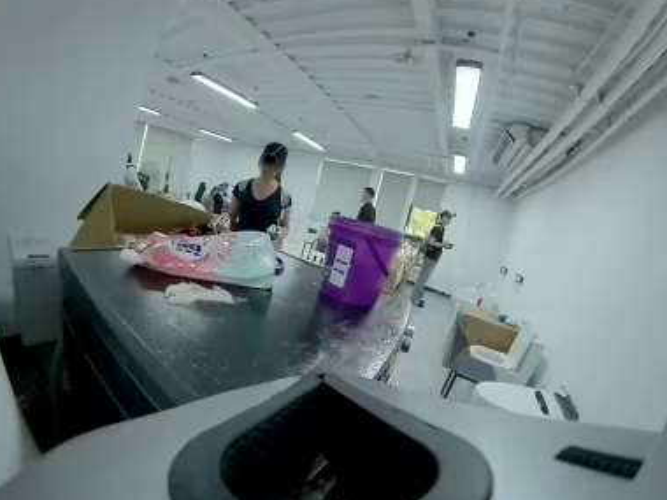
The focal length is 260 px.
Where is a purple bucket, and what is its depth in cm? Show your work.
Location: (355, 264)
Endpoints: (327, 256), (390, 273)
Apparent size = √((390 - 327)² + (273 - 256)²) = 65 px
Real size ≈ 13.2 cm
Depth = focal length · real size / apparent size = 260 · 13.2 / 65 = 52.8 cm
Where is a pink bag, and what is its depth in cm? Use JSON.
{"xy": [195, 253], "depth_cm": 43.9}
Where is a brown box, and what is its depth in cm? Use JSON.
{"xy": [127, 214], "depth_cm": 85.9}
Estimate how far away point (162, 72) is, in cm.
314.1
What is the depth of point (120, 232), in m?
0.86
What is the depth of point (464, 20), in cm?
142.0
